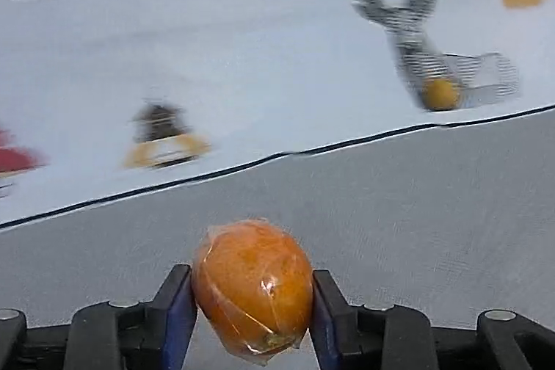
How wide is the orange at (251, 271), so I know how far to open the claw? about 2.8 cm
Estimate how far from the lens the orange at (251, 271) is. about 12.6 cm
